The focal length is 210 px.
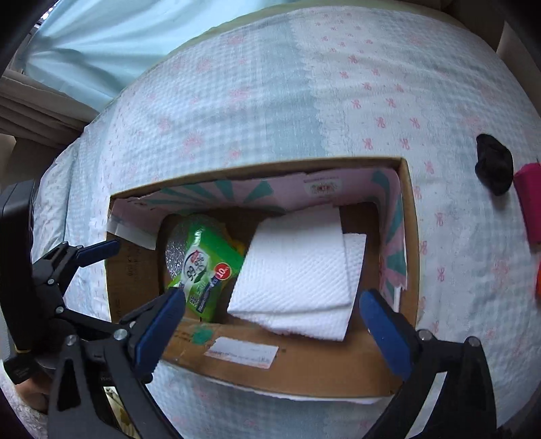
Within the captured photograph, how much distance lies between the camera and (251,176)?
148mm

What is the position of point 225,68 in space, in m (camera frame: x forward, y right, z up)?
(0.295, -0.087, 0.308)

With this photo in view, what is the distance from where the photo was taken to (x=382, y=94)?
201mm

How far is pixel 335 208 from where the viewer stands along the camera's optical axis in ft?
0.63

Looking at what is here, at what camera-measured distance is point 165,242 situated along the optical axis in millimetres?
280

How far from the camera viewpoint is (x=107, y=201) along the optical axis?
38.4cm

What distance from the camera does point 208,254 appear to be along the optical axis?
20.7 centimetres

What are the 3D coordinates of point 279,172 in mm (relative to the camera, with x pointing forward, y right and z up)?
(141, 5, 41)

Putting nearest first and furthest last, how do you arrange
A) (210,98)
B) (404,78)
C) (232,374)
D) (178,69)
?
(232,374), (404,78), (210,98), (178,69)

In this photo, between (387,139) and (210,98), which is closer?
(387,139)

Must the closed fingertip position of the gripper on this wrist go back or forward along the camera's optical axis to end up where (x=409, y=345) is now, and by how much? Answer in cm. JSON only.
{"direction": "back", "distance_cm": 7.2}

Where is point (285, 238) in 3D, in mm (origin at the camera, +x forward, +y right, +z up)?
(194, 13, -7)

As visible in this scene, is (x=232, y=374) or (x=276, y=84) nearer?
(x=232, y=374)

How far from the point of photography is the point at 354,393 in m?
0.10

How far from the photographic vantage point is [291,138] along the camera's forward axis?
24.2cm

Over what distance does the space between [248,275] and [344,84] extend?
0.898ft

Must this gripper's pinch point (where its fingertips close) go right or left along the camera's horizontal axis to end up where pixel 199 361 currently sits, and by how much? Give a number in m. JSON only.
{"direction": "left", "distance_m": 0.067}

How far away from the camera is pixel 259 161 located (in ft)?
0.83

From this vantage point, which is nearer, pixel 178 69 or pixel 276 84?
pixel 276 84

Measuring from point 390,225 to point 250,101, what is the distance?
10.20 inches

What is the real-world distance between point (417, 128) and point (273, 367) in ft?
1.00

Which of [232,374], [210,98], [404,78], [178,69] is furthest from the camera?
[178,69]

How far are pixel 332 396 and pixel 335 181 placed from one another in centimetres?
16.1

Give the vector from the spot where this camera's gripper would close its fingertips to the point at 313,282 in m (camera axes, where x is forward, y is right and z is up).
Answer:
(0.036, 0.034, -0.006)

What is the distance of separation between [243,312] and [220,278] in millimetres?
54

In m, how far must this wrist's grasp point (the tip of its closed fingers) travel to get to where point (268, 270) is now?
0.05

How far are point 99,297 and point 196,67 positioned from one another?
0.59 metres
